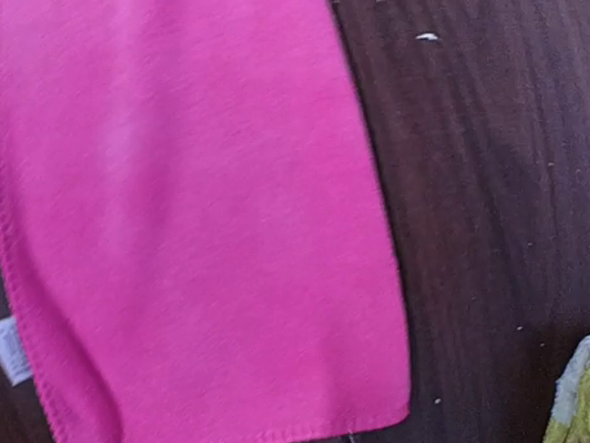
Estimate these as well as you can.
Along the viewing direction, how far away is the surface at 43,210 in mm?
roughly 158 mm

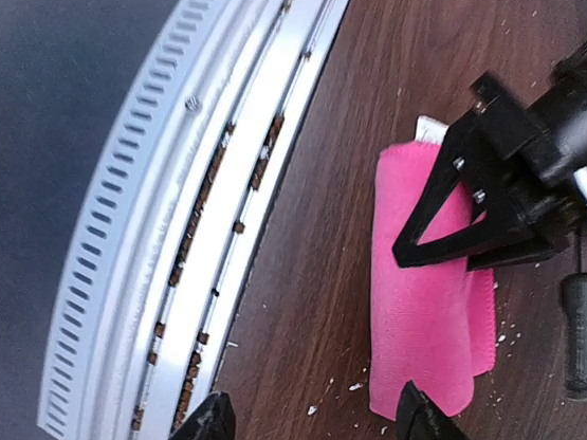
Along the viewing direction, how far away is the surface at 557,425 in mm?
roughly 209 mm

